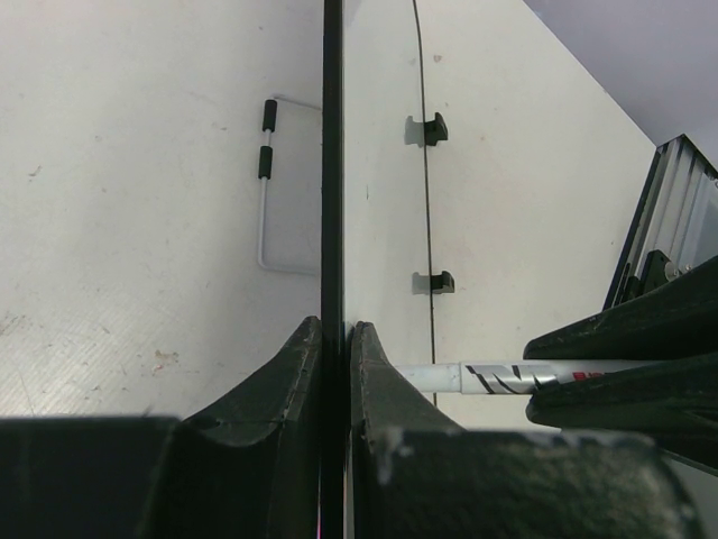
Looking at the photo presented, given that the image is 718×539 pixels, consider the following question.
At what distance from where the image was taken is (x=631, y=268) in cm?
58.5

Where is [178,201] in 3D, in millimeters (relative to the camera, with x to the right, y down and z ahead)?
(-135, -51, 363)

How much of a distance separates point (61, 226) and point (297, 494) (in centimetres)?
32.1

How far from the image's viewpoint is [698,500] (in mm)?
549

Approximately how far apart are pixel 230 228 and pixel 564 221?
377 mm

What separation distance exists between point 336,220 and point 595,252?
51.0cm

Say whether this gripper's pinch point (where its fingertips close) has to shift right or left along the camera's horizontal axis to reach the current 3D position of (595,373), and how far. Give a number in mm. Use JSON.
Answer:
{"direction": "right", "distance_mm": 73}

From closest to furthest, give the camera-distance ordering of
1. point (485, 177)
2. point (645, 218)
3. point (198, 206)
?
point (198, 206) → point (485, 177) → point (645, 218)

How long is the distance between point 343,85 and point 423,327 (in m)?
0.307

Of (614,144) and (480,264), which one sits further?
(614,144)

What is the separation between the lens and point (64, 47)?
0.349 meters

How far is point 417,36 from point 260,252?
300 millimetres

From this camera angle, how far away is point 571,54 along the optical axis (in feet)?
2.047

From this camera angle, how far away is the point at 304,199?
0.410 m

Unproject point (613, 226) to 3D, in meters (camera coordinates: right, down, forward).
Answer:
(0.308, -0.052, 0.588)

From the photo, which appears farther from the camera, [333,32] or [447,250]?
[447,250]

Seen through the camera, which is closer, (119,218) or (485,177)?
(119,218)

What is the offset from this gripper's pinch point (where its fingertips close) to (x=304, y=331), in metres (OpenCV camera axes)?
(-0.009, -0.002, -0.020)

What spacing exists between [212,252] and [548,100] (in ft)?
1.451

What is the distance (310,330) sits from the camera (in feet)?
0.425

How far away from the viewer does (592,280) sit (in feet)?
1.809

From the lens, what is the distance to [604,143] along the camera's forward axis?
615mm

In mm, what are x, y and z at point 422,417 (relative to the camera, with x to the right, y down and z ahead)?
(10, 24, 77)

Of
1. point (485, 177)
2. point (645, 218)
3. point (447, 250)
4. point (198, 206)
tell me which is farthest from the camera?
point (645, 218)

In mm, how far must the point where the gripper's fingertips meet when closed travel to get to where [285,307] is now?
239

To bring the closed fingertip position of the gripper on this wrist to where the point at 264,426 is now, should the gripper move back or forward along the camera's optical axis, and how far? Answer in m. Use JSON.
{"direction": "back", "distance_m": 0.079}

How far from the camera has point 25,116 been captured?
12.91 inches
